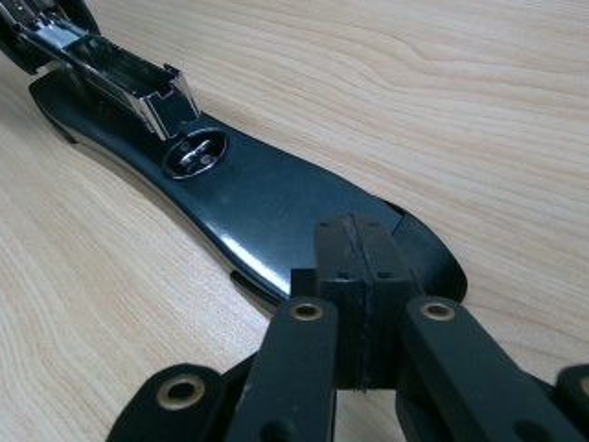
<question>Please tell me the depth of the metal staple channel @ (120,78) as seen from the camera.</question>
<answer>Roughly 15.0 centimeters.</answer>
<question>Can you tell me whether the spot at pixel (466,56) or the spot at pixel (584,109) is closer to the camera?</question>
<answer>The spot at pixel (584,109) is in front.</answer>
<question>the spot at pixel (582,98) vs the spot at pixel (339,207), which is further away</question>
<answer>That would be the spot at pixel (582,98).</answer>
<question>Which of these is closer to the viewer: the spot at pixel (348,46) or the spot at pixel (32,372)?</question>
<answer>The nearer one is the spot at pixel (32,372).</answer>
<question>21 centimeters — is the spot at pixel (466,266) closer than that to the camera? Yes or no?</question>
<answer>yes</answer>
